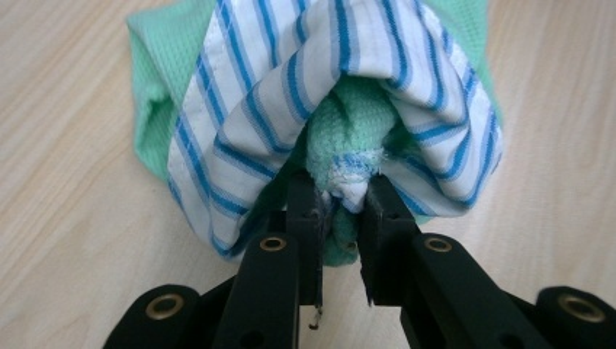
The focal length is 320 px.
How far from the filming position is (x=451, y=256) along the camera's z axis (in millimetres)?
67

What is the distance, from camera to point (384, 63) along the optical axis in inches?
2.77

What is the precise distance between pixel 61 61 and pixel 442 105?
0.17 metres

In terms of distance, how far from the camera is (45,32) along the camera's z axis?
0.15m

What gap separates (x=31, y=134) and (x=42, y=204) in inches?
1.29

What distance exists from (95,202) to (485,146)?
0.15 metres

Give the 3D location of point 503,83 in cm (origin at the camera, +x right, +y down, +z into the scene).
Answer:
(9.7, -4.5, 15.5)

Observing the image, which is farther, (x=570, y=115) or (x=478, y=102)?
(x=570, y=115)

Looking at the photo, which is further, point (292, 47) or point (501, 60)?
point (501, 60)

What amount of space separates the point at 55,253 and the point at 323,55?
13.1cm

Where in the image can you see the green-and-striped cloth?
(334, 93)

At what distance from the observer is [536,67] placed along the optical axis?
15.8 cm

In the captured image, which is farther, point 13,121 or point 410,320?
point 13,121

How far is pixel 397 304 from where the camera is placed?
8.0 cm

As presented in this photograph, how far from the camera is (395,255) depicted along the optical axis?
77 millimetres

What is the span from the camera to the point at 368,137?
0.09m

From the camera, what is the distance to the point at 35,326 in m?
0.12

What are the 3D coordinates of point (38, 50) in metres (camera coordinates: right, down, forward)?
(-0.127, -0.059, 0.148)
